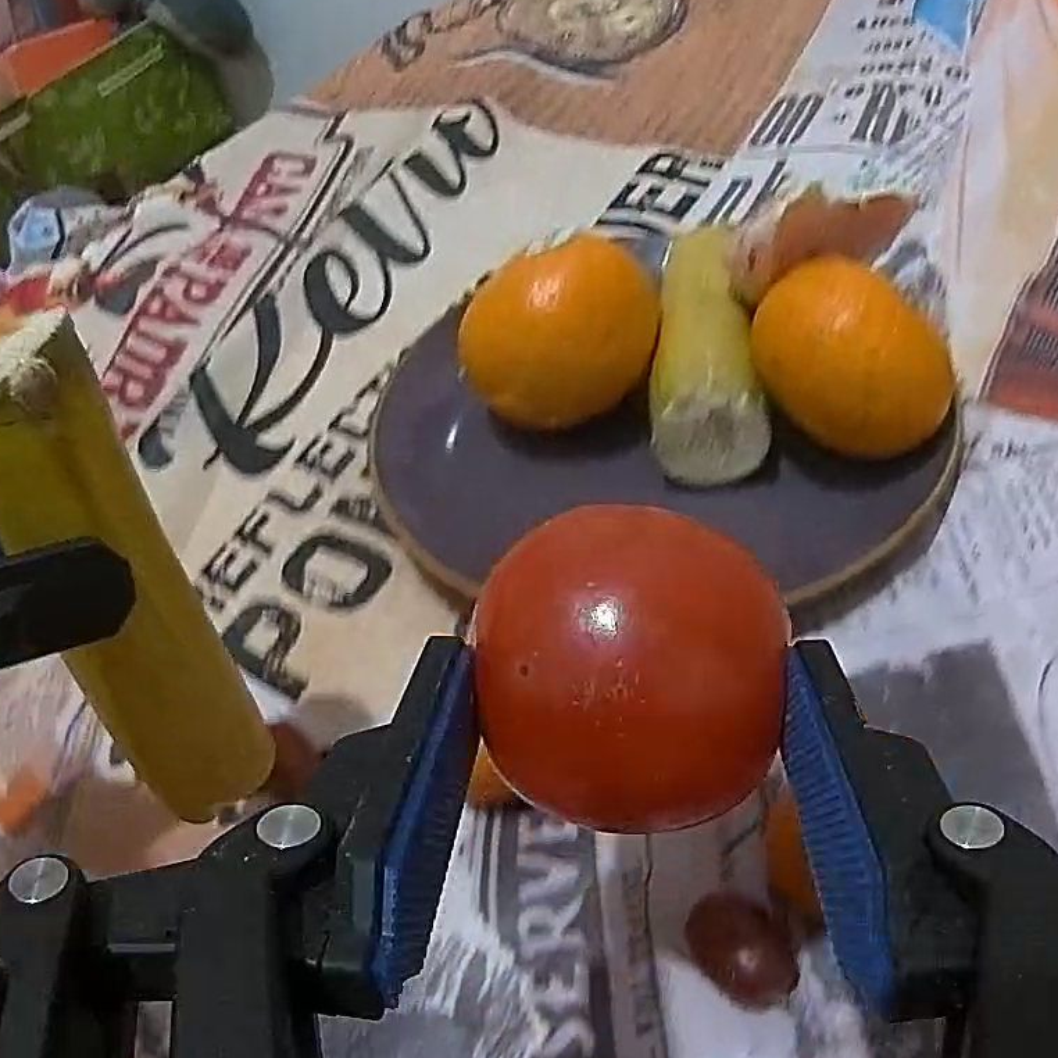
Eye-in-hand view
Q1. How wide does the smooth red tomato at [633, 636] measure? Use a full sentence.
A1. The smooth red tomato at [633, 636] has a width of 0.040 metres.

Q2. Using depth, how far is the smooth red tomato at [633, 636] from the round plate at [464, 485]? Use a full sentence.
A2. distance from the smooth red tomato at [633, 636] to the round plate at [464, 485] is roughly 0.180 metres

Q3. Can you tell how far the round plate at [464, 485] is from the camera? Tell me briefly.
A3. The round plate at [464, 485] sits 0.276 metres from the camera.

